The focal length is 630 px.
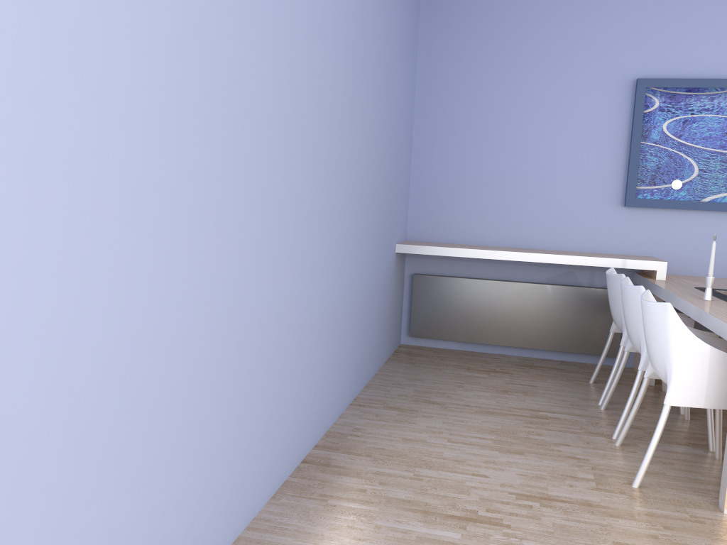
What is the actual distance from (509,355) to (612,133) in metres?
1.82

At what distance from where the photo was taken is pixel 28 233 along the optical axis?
1.11 meters

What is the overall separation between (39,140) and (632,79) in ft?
14.4

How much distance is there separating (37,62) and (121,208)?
1.15 feet

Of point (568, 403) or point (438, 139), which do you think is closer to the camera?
point (568, 403)

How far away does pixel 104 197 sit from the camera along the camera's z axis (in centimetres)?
130

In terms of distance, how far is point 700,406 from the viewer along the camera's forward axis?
2591 mm

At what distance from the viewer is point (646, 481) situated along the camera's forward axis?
107 inches

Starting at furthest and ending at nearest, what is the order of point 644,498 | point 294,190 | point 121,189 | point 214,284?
point 644,498 → point 294,190 → point 214,284 → point 121,189

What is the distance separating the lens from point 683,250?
4549 mm

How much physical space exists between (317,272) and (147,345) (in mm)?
1324

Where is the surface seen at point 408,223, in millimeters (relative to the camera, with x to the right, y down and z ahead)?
(358, -392, 4999)

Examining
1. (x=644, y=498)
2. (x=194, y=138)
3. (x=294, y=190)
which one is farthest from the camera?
(x=644, y=498)

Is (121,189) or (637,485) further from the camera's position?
(637,485)

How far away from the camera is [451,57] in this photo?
4.79 metres

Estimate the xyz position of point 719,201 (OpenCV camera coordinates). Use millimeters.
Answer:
(2488, -499, 4399)

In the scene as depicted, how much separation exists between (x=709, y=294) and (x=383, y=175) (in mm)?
1950

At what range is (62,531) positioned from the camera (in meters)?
1.25

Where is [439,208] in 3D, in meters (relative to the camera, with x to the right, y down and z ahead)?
(0.60, -0.50, 4.93)

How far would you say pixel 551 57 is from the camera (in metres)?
4.63

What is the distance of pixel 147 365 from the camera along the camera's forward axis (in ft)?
4.94

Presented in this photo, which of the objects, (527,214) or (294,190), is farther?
(527,214)

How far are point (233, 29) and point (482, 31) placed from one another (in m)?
3.36
